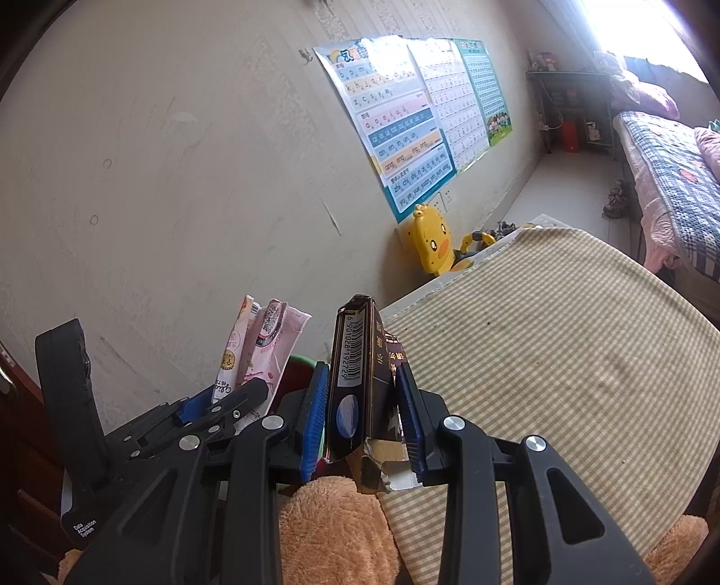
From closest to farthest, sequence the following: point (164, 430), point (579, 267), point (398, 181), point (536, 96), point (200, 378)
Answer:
1. point (164, 430)
2. point (579, 267)
3. point (200, 378)
4. point (398, 181)
5. point (536, 96)

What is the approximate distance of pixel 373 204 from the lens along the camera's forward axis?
2.430ft

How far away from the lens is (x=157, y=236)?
0.42m

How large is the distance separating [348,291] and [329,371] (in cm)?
65.4

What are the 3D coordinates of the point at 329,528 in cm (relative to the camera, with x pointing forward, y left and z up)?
(20.7, 3.2, -22.3)

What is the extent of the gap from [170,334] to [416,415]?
0.58 m

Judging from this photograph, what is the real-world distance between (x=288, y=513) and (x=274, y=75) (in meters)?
0.79

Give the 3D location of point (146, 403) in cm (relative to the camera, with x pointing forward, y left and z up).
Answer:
(46.2, 49.7, -23.0)

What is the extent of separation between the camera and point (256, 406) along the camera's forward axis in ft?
0.56

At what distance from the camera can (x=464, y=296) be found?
1.407 ft

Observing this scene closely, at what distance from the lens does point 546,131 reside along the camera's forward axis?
5.166 feet

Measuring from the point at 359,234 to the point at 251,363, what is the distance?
1.997 ft

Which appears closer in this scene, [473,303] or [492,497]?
[492,497]

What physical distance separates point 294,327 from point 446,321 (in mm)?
277

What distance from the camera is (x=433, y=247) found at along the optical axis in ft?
2.67

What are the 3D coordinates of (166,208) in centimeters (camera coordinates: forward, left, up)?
(41.2, 37.7, 18.5)

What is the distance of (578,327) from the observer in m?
0.29

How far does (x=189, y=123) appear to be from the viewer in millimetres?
379

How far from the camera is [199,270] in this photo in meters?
0.49

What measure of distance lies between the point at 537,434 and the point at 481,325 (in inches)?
7.15

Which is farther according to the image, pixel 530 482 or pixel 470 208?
pixel 470 208

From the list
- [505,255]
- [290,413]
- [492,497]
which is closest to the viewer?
[492,497]

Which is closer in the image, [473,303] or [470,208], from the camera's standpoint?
[473,303]
